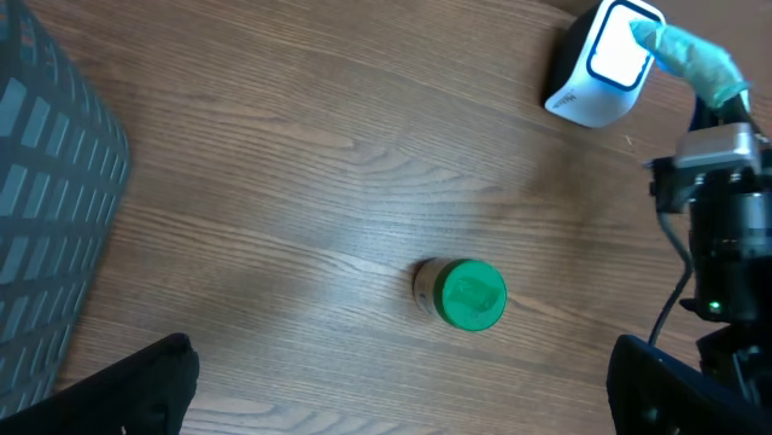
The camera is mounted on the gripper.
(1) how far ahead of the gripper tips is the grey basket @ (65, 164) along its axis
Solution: roughly 15.5cm
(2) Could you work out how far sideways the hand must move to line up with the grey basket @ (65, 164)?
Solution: 19.6cm left
